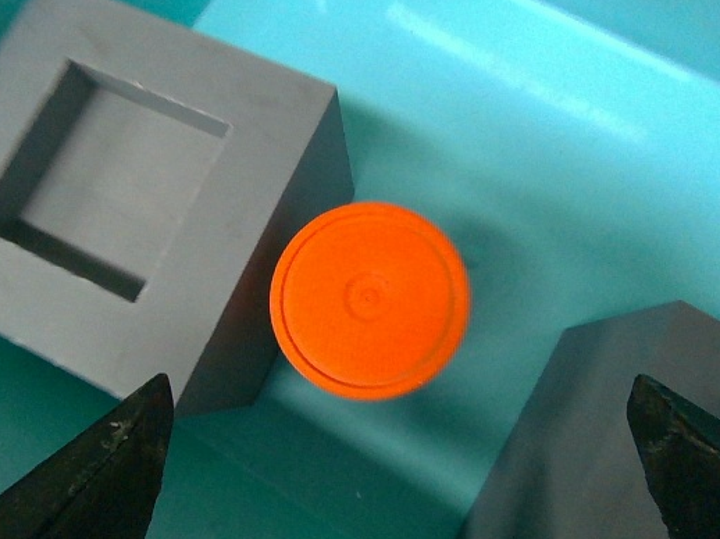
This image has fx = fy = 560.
Across and up/down, how far is the square-recess cube at (107,203) from where the TCP is pointing? No need to be exact. Don't use digits.
Left: seven centimetres, then up: one centimetre.

how far is the square-recess cube at (107,203) in front of gripper along the direction its pointing
No need to be exact. Don't use digits.
Six centimetres.

